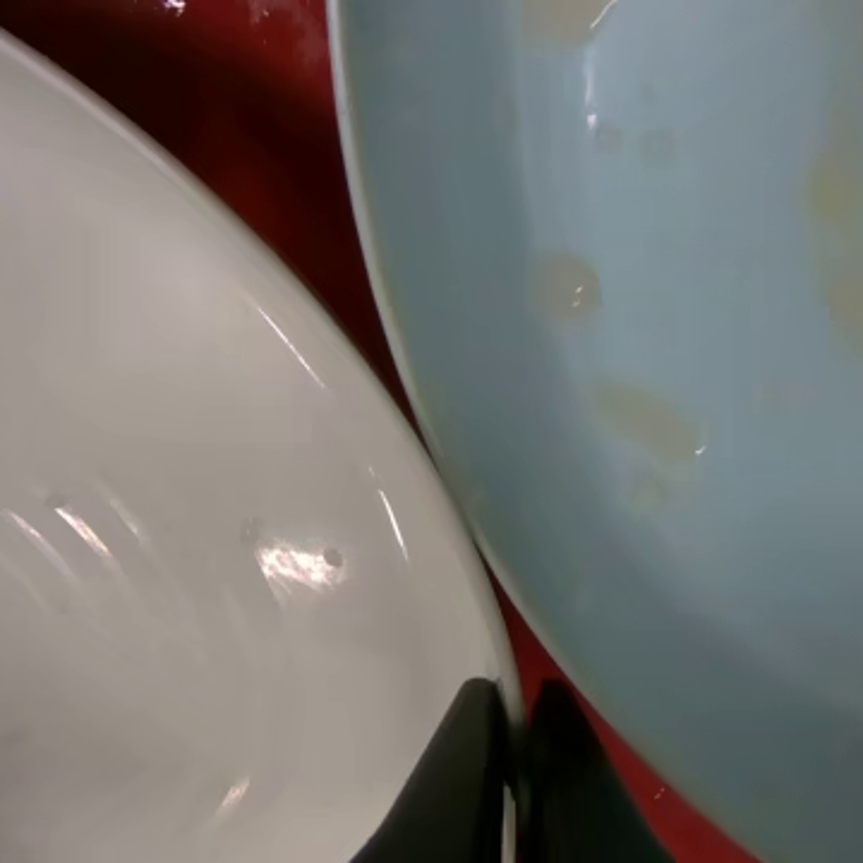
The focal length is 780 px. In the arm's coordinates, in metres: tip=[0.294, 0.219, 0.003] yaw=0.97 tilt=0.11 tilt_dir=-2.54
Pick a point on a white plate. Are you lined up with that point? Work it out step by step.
White plate: pixel (130, 626)
Going straight down, the gripper lands at: (527, 633)
Offset right in the picture ≈ -0.059 m
Offset up in the picture ≈ -0.003 m
Picture right, in the arm's axes = (cos(yaw), sin(yaw)) = (cos(0.97), sin(0.97)) = (0.565, 0.825)
Picture up, in the arm's axes = (-sin(yaw), cos(yaw)) = (-0.825, 0.565)
Move = offset right × picture right + offset up × picture up = -0.059 × (0.565, 0.825) + (-0.003) × (-0.825, 0.565) = (-0.031, -0.050) m
Target = tip + move = (0.294, 0.219) + (-0.031, -0.050) = (0.263, 0.169) m
Length of the move = √((-0.031)² + (-0.050)²) = 0.059 m
Lined up (within 0.02 m)? 0.059 ≥ 0.02, so no
